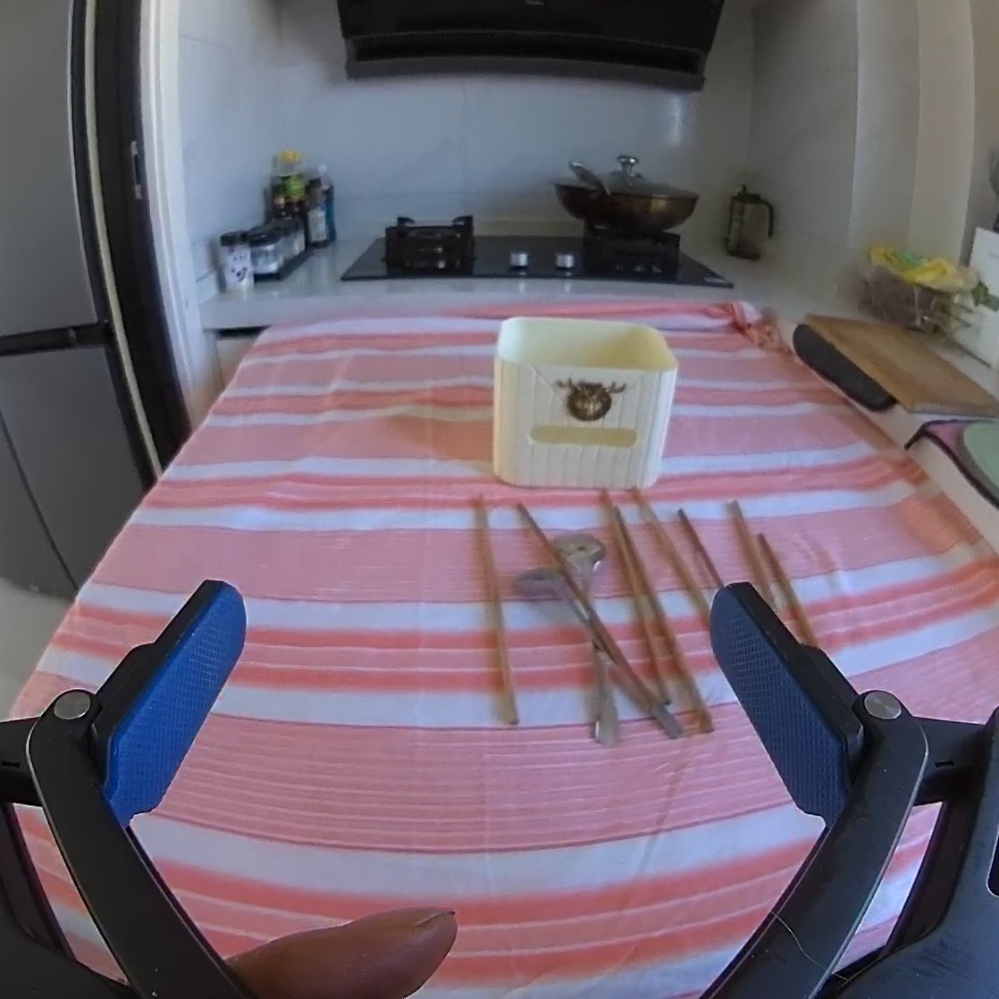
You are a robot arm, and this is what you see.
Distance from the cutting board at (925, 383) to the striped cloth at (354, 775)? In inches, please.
30.0 inches
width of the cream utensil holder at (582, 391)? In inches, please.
6.1 inches
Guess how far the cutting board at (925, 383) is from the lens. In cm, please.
54.7 centimetres
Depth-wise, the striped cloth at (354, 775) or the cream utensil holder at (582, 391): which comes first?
the striped cloth
